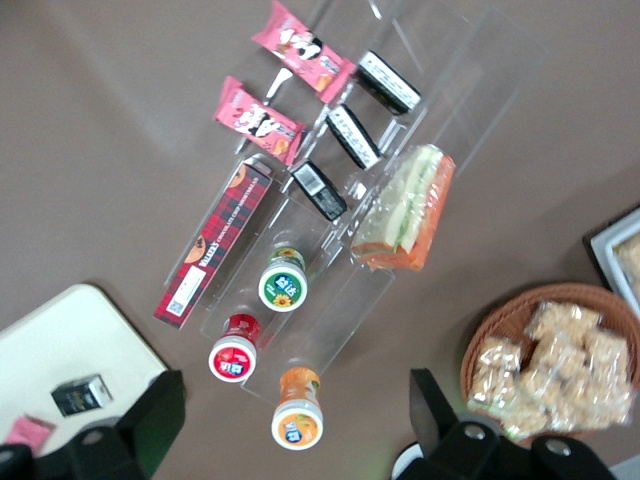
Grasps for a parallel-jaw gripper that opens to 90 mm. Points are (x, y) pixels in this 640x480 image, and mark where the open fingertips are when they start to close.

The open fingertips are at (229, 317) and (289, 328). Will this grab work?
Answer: No

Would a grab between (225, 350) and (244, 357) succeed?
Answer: No

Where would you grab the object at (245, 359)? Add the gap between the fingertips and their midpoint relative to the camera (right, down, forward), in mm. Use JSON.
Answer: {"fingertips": [[208, 340], [265, 359]], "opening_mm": 75, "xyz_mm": [-110, 137, 483]}

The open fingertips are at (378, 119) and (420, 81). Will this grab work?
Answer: Yes

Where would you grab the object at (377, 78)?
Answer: [[369, 104], [399, 68]]

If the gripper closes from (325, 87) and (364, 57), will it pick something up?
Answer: No

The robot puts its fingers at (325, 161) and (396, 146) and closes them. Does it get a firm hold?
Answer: No

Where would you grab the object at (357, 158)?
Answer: [[333, 151], [369, 123]]

